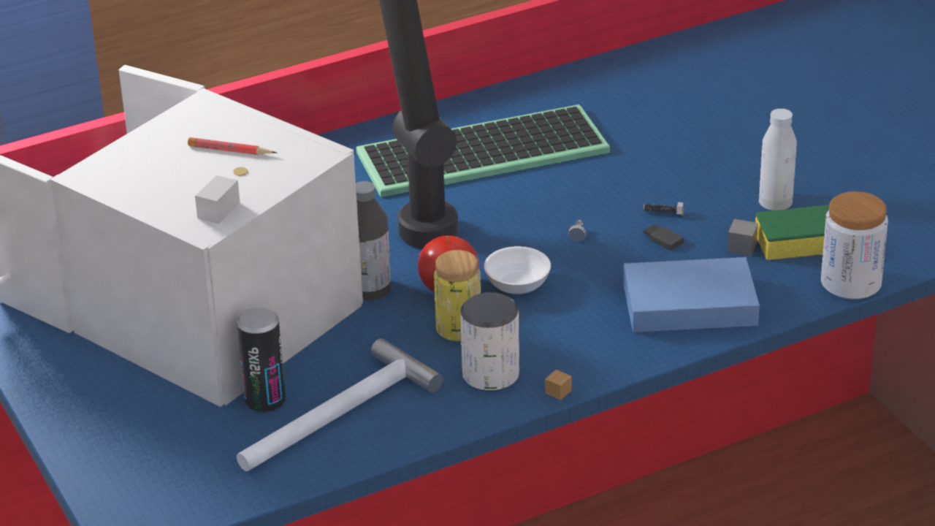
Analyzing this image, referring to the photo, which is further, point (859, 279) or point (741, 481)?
point (741, 481)

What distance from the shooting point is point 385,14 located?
2.963 meters

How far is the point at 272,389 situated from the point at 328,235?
225mm

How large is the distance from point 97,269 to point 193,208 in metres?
0.183

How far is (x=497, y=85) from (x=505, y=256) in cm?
50.9

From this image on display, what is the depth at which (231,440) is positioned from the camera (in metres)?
2.826

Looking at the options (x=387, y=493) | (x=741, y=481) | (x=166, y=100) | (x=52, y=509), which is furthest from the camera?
(x=741, y=481)

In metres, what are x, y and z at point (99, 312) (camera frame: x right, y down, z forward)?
(-0.485, 0.065, 2.959)

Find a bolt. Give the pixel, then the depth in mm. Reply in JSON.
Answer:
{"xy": [665, 209], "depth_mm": 3216}

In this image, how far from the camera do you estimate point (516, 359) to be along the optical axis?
9.472 feet

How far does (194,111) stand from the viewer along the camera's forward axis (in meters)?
3.014

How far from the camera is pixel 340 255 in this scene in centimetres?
297.5

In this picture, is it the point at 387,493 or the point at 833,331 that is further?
the point at 833,331

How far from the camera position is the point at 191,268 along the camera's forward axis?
277.7 cm

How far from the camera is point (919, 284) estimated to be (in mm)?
3073

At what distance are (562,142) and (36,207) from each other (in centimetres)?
84.0

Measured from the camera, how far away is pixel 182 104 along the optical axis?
9.944 ft

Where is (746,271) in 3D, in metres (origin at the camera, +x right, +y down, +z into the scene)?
(0.378, 0.011, 3.043)
